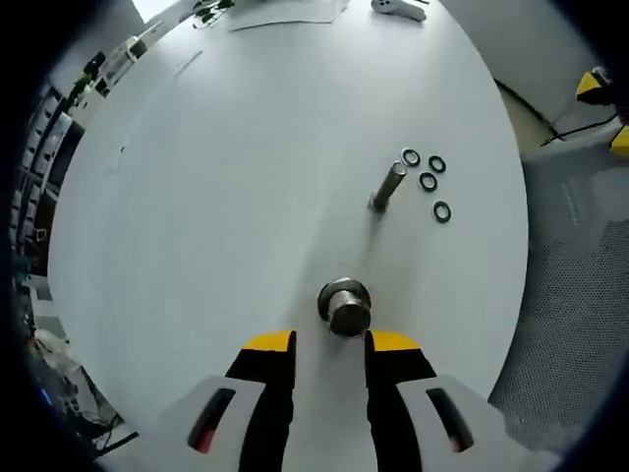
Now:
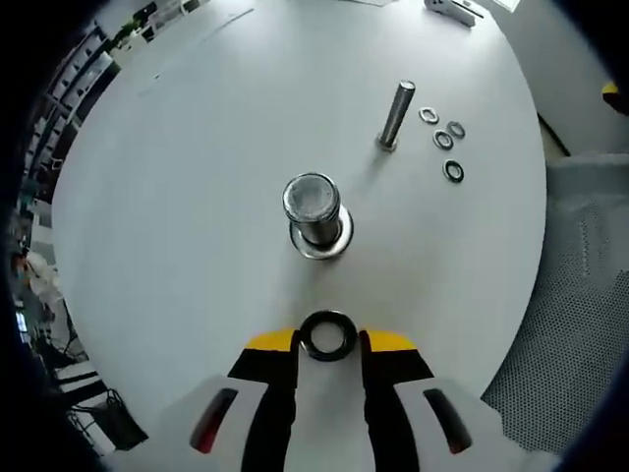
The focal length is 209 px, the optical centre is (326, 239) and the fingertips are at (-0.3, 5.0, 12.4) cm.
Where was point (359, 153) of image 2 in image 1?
[354, 224]
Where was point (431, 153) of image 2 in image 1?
[419, 198]
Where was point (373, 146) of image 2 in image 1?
[366, 210]
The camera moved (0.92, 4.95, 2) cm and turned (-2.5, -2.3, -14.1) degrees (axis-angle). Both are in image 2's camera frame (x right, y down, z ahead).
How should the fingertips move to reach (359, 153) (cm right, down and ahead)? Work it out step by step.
Same point in image 1: (354, 224)
Lens distortion: small
Corrected for the turn = (354, 224) rotated by (2.5, 2.3, 14.1) degrees = (367, 223)
Disparity in y = 223 − 153 = 70 px
Pixels from centre = 223 − 239 = -16 px
Depth = (focal length × move down − pixels from centre × move ahead) / disparity = (209 × 4.95 − (-16) × 2) / 70 = (1034.55 − (-32)) / 70 = 1066.55 / 70 = 15.2 cm
Right of the camera ≈ 2.5 cm
Down from the camera ≈ -6.6 cm
From the fingertips = (right, down, depth) − fingertips = (2.5, -6.6, 15.2) − (-0.3, 5.0, 12.4) = (2.8, -11.6, 2.8) cm
Is that point where the fingertips would close? no
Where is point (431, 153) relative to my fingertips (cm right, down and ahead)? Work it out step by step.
Same point in image 1: (419, 198)
Lens distortion: too large to triangulate
Depth by eye ≈ 14.1 cm
Right of the camera ≈ 8.4 cm
Down from the camera ≈ -6.8 cm
From the fingertips = (right, down, depth) − fingertips = (8.4, -6.8, 14.1) − (-0.3, 5.0, 12.4) = (8.7, -11.8, 1.7) cm
Is that point where the fingertips would close? no
